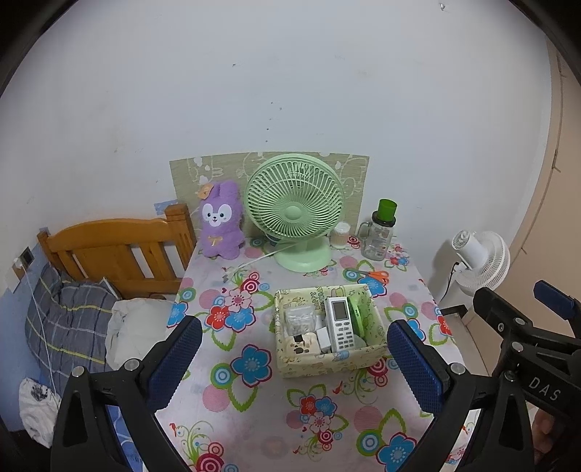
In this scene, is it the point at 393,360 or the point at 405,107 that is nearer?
the point at 393,360

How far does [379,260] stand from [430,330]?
10.87 inches

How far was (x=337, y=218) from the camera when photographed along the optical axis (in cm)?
49.2

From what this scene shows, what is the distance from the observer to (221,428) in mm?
299

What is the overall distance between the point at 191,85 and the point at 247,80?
0.502ft

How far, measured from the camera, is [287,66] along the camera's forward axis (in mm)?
420

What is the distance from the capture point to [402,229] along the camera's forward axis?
2.563 ft

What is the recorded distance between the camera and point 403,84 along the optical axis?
0.444 meters

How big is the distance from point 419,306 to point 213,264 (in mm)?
602

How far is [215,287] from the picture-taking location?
1.874ft

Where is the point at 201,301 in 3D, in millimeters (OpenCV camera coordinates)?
(-236, 121, 531)

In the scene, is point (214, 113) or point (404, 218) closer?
point (214, 113)

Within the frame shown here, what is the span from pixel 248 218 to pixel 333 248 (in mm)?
292

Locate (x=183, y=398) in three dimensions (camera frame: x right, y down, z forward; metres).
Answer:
(-0.216, 0.287, 0.334)

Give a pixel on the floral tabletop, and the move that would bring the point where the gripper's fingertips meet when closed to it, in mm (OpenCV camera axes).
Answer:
(254,403), offset (-72, 245, 216)

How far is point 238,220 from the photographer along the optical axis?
62.7 cm

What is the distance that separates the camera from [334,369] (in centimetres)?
37.2

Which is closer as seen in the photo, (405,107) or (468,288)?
(405,107)
